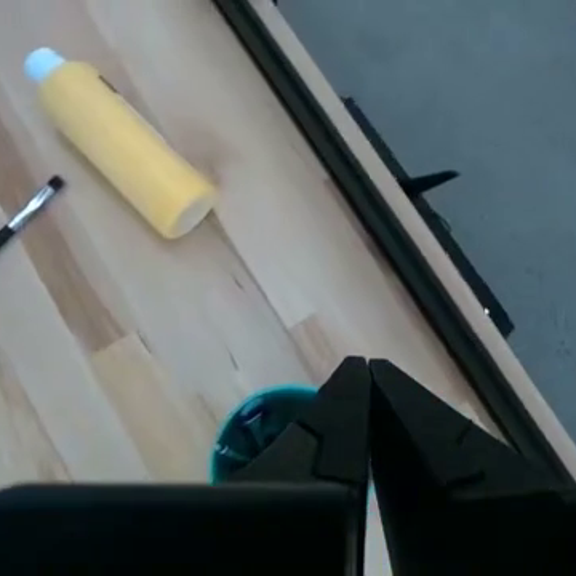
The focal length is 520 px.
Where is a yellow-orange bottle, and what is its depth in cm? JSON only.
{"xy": [152, 176], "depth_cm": 35.4}
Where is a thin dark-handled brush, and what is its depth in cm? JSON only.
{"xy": [56, 183], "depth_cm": 38.1}
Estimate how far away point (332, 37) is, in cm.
144.0
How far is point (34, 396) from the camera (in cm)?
35.1
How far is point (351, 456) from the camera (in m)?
0.065
